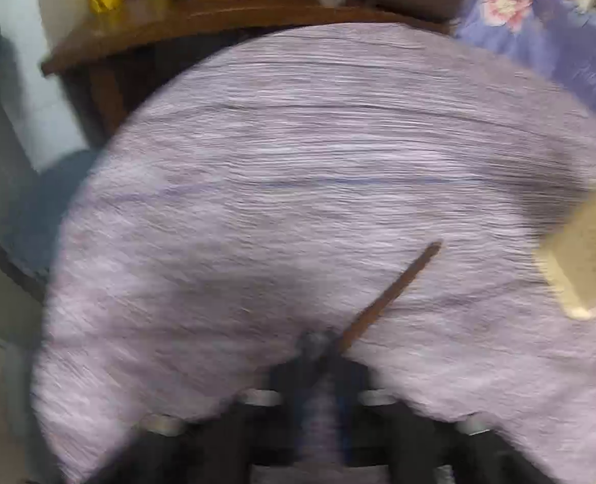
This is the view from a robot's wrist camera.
Q: Tell me which of the surface at column 209, row 411 and the surface at column 242, row 15 is more distant from the lens. Tell me briefly.
A: The surface at column 242, row 15 is deeper.
Q: How do the surface at column 498, row 41 and the surface at column 69, row 329 compare, which is closer to the camera? Tell me briefly.
A: The surface at column 69, row 329.
Q: What is the direct line distance between the surface at column 69, row 329 and the surface at column 209, row 411 in centimeters? Tell me briefly.
A: They're about 8.6 cm apart.
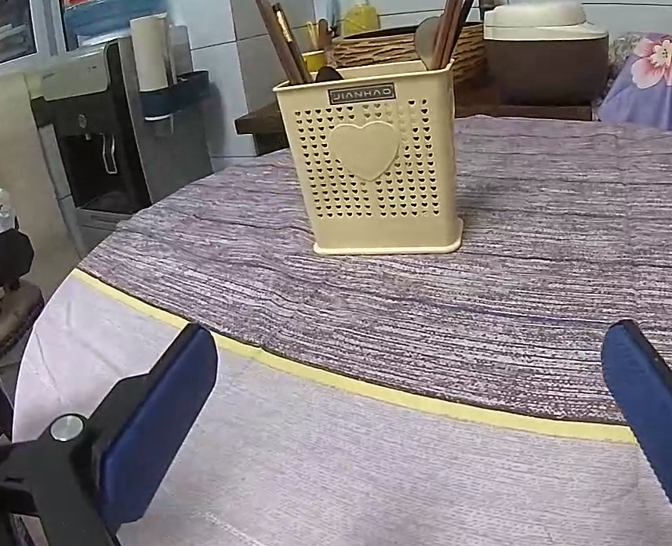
Q: Tell me which of the surface at column 75, row 239 and the surface at column 210, row 515 is more distant from the lens. Tell me briefly.
A: The surface at column 75, row 239 is deeper.
Q: How do the surface at column 257, row 70 and the surface at column 370, row 500 compare, which is closer to the camera? Tell me briefly.
A: The surface at column 370, row 500.
Q: What is the direct line distance between the surface at column 48, row 230 and the surface at column 257, row 70 in centimeters? Tell me briefly.
A: They're about 72.5 cm apart.
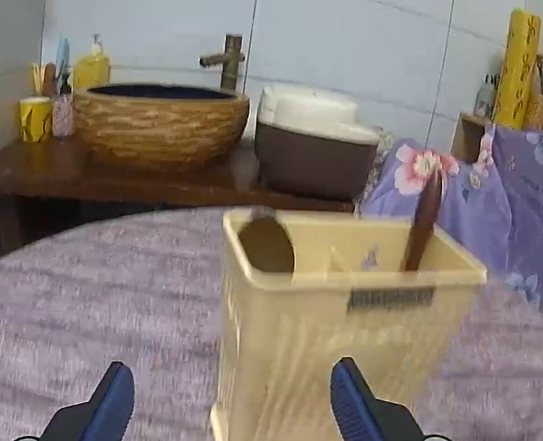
Q: Tell me which of the surface at column 208, row 365 and the surface at column 340, row 207 is more distant from the lens. Tell me briefly.
A: The surface at column 340, row 207 is deeper.
Q: How do the surface at column 374, row 302 and the surface at column 349, row 17 compare, which is closer to the camera? Tell me briefly.
A: The surface at column 374, row 302.
Q: What is the direct line distance between the surface at column 510, row 199 and the surface at column 349, row 17 in centimeters? Tell me briefly.
A: They're about 65.8 cm apart.
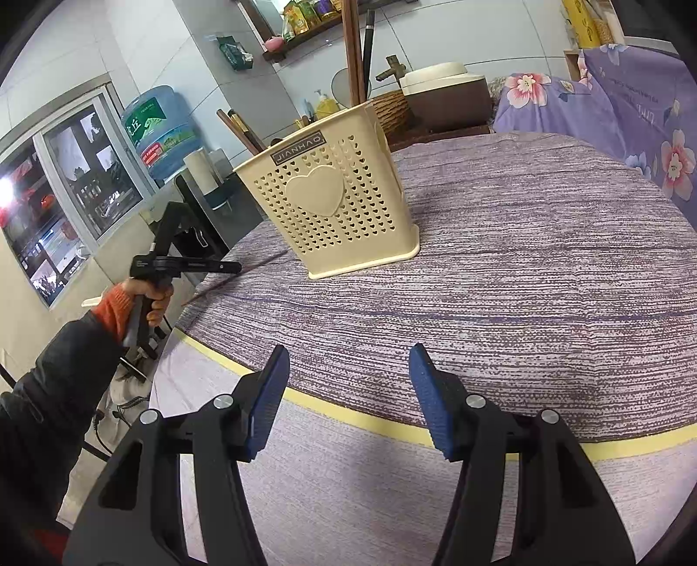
Q: Tell me which of the surface at column 350, row 207 and the surface at column 174, row 374 is more distant from the lens. Tell me briefly.
A: The surface at column 174, row 374 is deeper.
Q: How do the surface at column 285, row 300 and the surface at column 330, row 327 compare, which is closer to the camera? Tell me briefly.
A: The surface at column 330, row 327.
Q: What is the direct line distance between the surface at column 439, row 122 and the surface at column 350, row 207 in centimeters? Tell me briefly.
A: They're about 54.3 cm apart.
